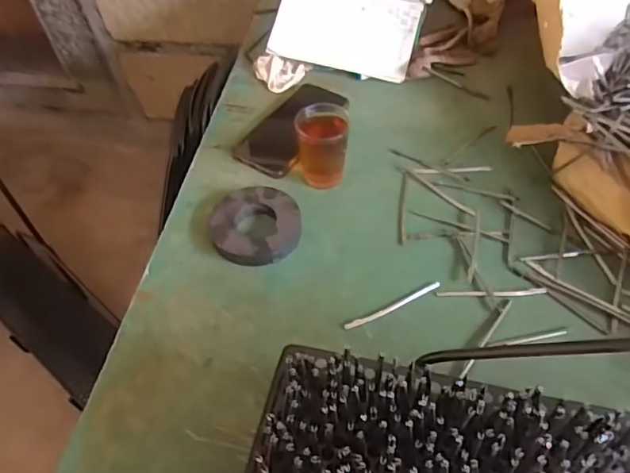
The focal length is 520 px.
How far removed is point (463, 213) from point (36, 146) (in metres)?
1.425

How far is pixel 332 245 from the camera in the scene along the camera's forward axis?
54.8 centimetres

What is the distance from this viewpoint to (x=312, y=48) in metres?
0.738

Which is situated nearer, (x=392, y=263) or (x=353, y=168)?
(x=392, y=263)

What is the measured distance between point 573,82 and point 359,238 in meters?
0.302

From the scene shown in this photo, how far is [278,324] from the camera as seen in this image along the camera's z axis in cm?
49.1

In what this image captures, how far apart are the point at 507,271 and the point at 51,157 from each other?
145.2 centimetres

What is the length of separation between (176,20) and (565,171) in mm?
986

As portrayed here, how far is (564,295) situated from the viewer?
500 millimetres

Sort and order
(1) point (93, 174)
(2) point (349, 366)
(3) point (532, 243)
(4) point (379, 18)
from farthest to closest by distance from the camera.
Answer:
(1) point (93, 174)
(4) point (379, 18)
(3) point (532, 243)
(2) point (349, 366)

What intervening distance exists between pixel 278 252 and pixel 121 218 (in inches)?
45.00

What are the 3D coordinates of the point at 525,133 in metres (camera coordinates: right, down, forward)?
(0.242, -0.118, 0.595)

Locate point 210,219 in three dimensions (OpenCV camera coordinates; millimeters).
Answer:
(-113, -18, 561)

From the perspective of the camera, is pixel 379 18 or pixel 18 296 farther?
pixel 18 296

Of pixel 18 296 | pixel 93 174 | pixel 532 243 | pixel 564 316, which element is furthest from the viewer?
pixel 93 174

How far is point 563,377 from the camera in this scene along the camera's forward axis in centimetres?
45.3

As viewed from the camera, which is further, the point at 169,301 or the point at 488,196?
the point at 488,196

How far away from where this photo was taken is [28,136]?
1.551 metres

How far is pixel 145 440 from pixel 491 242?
38.0cm

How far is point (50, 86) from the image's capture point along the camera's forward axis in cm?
153.8

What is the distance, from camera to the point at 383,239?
551mm

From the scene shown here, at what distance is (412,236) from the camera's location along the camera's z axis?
549 millimetres

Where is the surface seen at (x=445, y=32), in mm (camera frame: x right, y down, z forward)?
(193, -302, 766)
